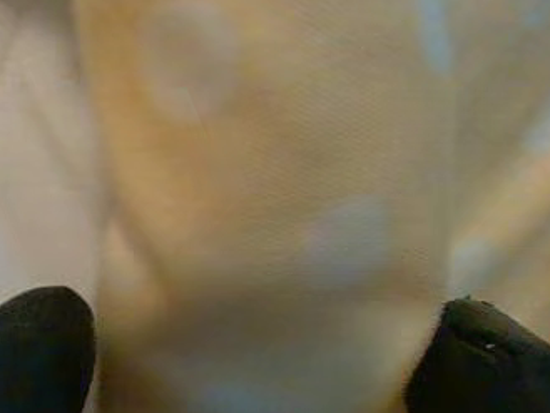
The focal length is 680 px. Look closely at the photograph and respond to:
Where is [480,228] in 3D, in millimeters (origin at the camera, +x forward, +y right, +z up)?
(109, 31, -4)

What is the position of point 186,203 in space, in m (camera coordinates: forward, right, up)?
(0.073, -0.009, 0.000)

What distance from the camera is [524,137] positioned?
0.354 ft

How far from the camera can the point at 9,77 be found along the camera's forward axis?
0.427 feet

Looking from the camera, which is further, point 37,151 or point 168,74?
point 37,151

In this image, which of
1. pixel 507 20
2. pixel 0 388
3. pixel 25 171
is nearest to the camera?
pixel 0 388

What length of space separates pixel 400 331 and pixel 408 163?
20mm

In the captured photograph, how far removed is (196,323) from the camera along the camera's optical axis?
76 mm

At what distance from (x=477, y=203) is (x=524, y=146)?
0.011m

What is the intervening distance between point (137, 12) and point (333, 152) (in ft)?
0.079

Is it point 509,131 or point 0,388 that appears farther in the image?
point 509,131

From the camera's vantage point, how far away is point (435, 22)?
0.237 ft

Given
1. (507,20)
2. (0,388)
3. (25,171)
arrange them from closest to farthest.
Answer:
(0,388)
(507,20)
(25,171)

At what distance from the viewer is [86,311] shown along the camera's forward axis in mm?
85

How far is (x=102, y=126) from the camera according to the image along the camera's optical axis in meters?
0.078

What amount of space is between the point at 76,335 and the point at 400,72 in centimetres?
4.6

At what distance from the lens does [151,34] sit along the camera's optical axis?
0.070 metres

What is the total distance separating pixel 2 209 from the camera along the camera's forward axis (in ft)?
0.385

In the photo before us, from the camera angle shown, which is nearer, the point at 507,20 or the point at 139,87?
the point at 139,87

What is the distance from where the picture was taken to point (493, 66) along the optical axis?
0.317ft

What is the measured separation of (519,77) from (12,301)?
0.076 meters

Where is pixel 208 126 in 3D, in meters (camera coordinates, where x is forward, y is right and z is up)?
(0.070, -0.007, 0.008)
